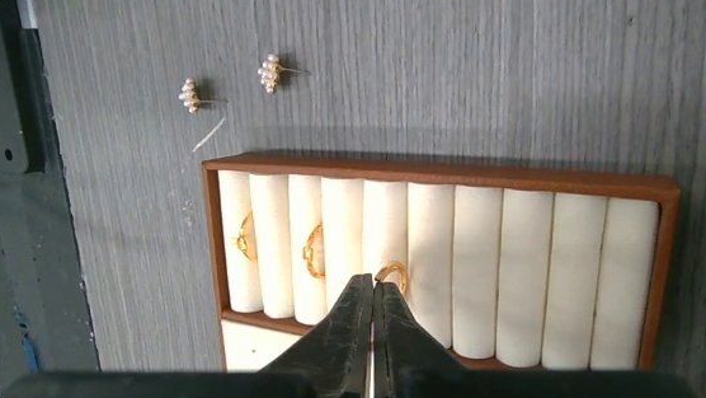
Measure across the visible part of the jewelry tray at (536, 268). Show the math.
True size ≈ 15.4 cm
Edge pixels: (211, 250), (666, 276)
Size in pixels = √((666 − 211)² + (276 − 250)²) = 456 px
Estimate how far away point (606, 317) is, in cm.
14.0
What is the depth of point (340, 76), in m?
0.178
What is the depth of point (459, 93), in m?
0.162
